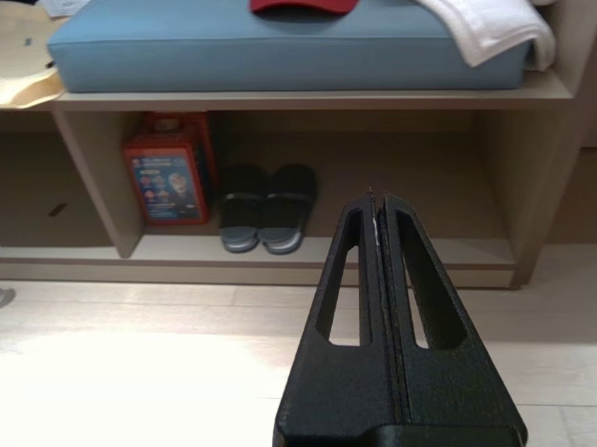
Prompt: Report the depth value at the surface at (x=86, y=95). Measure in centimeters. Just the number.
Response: 74.8

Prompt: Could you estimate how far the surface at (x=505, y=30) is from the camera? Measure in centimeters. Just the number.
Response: 61.5

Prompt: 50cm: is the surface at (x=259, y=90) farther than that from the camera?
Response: yep

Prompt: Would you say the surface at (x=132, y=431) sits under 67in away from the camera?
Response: yep

